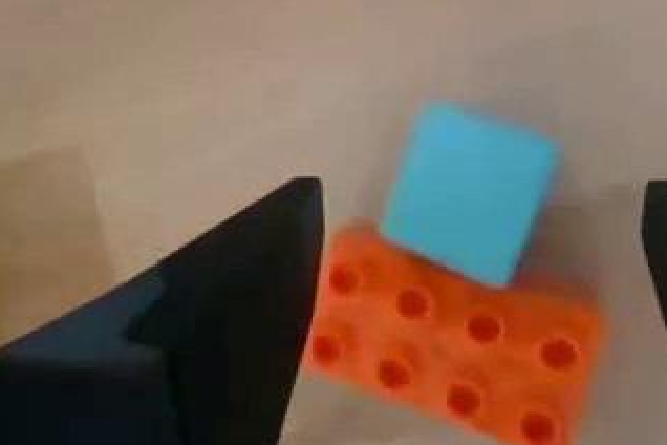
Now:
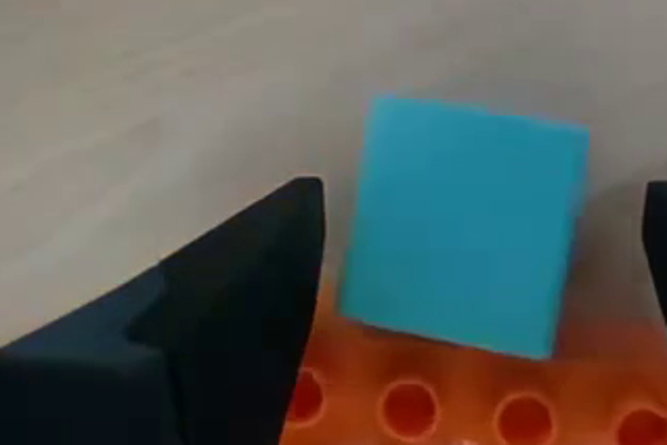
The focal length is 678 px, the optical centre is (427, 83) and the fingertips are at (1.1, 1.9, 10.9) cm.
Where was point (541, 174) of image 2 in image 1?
[522, 170]
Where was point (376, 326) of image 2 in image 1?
[401, 245]
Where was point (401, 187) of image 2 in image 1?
[434, 162]
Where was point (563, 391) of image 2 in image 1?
[512, 314]
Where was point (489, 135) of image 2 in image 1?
[496, 139]
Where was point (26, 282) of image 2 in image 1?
[184, 183]
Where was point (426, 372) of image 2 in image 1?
[426, 283]
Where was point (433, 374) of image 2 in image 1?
[430, 285]
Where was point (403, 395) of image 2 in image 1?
[409, 295]
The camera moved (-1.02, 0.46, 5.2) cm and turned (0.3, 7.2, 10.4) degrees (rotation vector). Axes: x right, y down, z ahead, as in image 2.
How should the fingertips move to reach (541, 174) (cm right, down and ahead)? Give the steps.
In image 1: (522, 170)
Lens distortion: small
With the camera's turn undone = (522, 170) rotated by (-0.3, -7.2, -10.4) degrees = (451, 162)
Shift in x = 451 − 541 = -90 px
Pixels from centre = 451 − 427 = 24 px
Depth = (focal length × move right − pixels from centre × move ahead) / shift = (678 × (-1.02) − 24 × 5.2) / (-90) = (-691.56 − 124.8) / (-90) = -816.36 / (-90) = 9.1 cm
Right of the camera = (x − centre x) × depth / focal length = (541 − 427) × 9.1 / 678 = 1.5 cm
Down from the camera = (y − centre y) × depth / focal length = (174 − 83) × 9.1 / 678 = 1.2 cm
Offset = (right, down, depth) − fingertips = (1.5, 1.2, 9.1) − (1.1, 1.9, 10.9) = (0.4, -0.7, -1.8) cm
If I closed now, would that point be between the fingertips? maybe
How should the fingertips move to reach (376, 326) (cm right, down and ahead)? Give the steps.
In image 1: (401, 245)
Lens distortion: small
With the camera's turn undone = (401, 245) rotated by (-0.3, -7.2, -10.4) degrees = (346, 260)
Shift in y = 260 − 326 = -66 px
Pixels from centre = 260 − 83 = 177 px
Depth = (focal length × move down − pixels from centre × move ahead) / shift = (678 × 0.46 − 177 × 5.2) / (-66) = (311.88 − 920.4) / (-66) = -608.52 / (-66) = 9.2 cm
Right of the camera = (x − centre x) × depth / focal length = (376 − 427) × 9.2 / 678 = -0.7 cm
Down from the camera = (y − centre y) × depth / focal length = (326 − 83) × 9.2 / 678 = 3.3 cm
Offset = (right, down, depth) − fingertips = (-0.7, 3.3, 9.2) − (1.1, 1.9, 10.9) = (-1.8, 1.4, -1.7) cm
If I closed now, would that point be between the fingertips? yes
